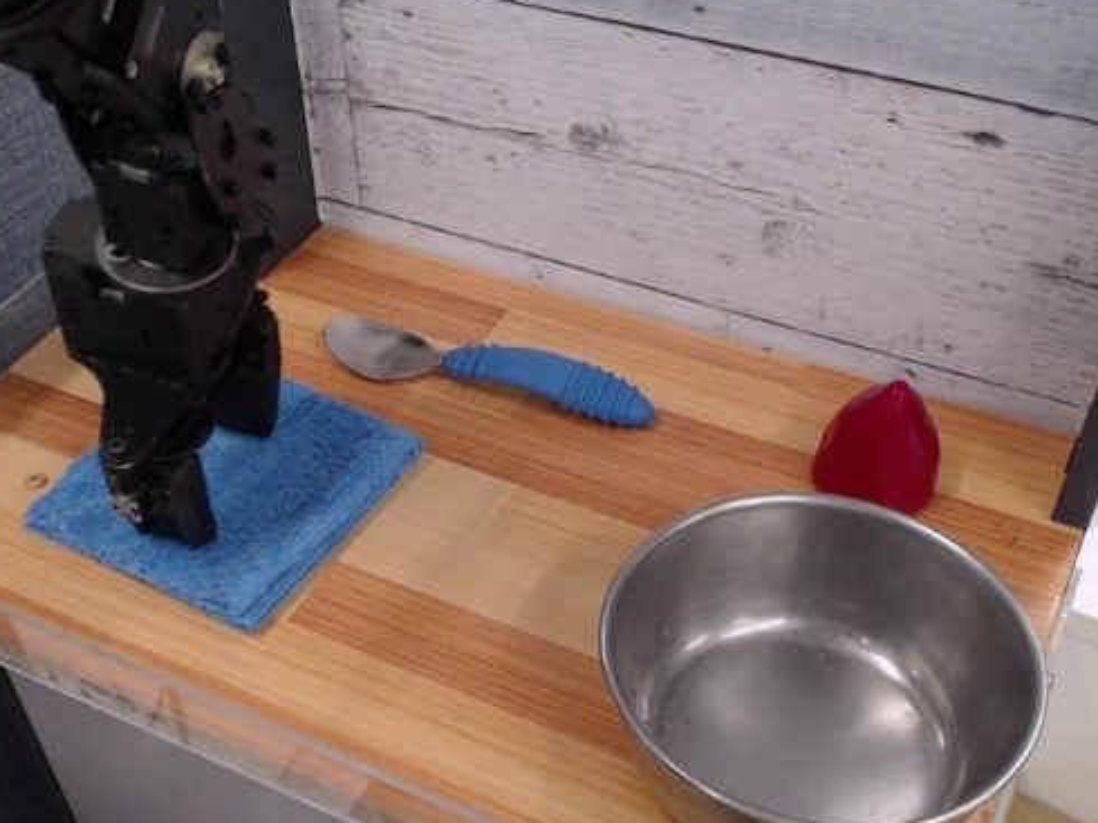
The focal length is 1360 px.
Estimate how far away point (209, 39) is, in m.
0.358
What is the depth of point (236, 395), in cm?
49.0
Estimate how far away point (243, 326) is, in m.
0.467
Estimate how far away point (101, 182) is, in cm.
37.7
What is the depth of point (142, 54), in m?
0.325
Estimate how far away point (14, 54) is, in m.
0.318
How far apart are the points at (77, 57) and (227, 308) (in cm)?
13.1
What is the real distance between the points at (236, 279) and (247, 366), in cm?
3.3
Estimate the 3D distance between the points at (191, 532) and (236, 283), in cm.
8.4
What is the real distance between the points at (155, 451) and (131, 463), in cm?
1.7
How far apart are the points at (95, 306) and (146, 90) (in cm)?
9.6
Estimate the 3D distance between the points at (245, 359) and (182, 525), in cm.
6.6
